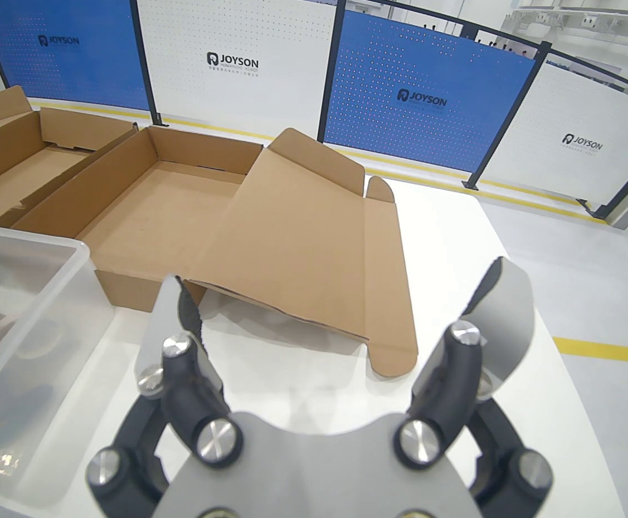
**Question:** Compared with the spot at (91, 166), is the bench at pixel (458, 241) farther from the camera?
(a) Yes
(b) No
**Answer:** a

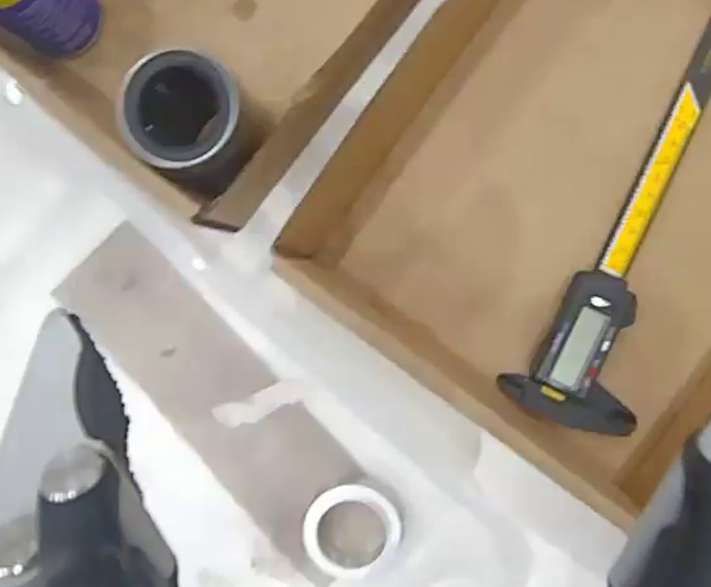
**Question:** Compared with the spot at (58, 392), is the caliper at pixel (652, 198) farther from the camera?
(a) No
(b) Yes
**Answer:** b

